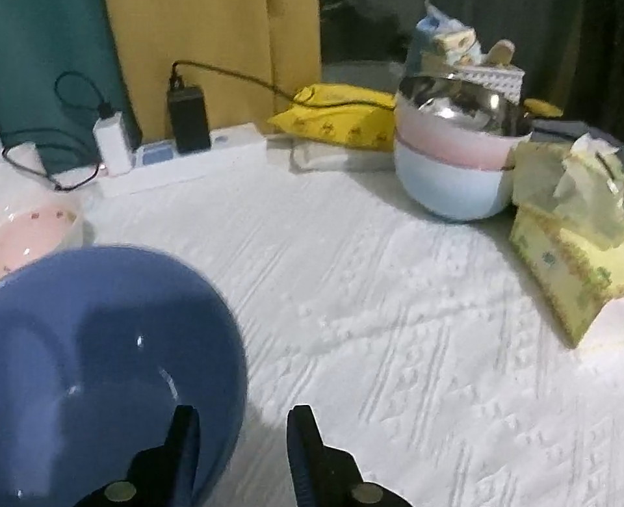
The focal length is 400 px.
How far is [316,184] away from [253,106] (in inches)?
5.69

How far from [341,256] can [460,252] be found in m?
0.10

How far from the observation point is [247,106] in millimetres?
456

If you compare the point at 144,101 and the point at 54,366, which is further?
the point at 144,101

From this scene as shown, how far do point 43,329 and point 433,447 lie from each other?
220 mm

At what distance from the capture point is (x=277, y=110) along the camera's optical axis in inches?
18.56

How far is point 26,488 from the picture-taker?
13.9 centimetres

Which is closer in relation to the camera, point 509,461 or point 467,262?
point 509,461

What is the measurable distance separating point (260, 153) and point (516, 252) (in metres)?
0.28

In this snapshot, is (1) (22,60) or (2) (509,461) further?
(1) (22,60)

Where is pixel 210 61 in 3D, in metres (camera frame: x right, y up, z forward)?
(-0.103, 0.217, 0.401)

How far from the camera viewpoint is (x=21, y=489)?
0.14 m

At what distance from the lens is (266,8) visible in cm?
37.3

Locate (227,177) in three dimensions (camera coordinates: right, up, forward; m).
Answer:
(-0.086, 0.082, 0.412)

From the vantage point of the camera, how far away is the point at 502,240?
0.32 metres

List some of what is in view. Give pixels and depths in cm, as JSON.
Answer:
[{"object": "white quilted tablecloth", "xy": [411, 342], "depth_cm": 24.2}]

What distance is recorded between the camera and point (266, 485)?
0.560ft

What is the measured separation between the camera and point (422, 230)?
0.33 meters
